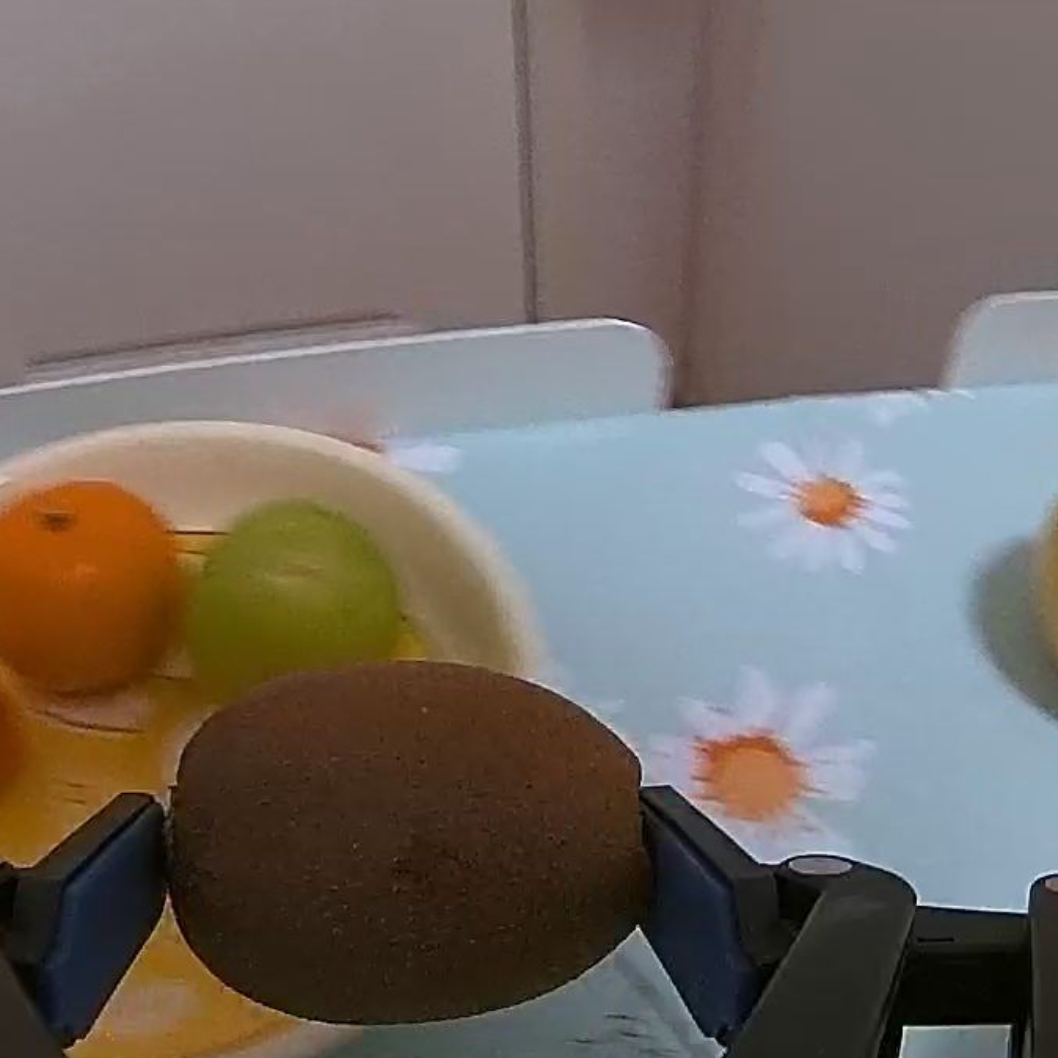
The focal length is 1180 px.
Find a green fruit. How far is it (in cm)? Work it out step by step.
Pixel: (294, 594)
Edge pixels: (178, 621), (393, 563)
Size in the image = √((393 - 178)² + (621 - 563)²) = 223 px
Actual size ≈ 5.1 cm
Distance from the camera = focal length · actual size / size in the image = 1180 · 5.1 / 223 = 27.0 cm
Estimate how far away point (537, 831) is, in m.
0.127
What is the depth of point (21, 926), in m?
0.105
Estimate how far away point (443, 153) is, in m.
1.203
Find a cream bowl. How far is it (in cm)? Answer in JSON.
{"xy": [476, 543], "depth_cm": 28.8}
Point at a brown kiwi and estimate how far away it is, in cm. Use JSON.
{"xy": [404, 842], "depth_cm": 12.5}
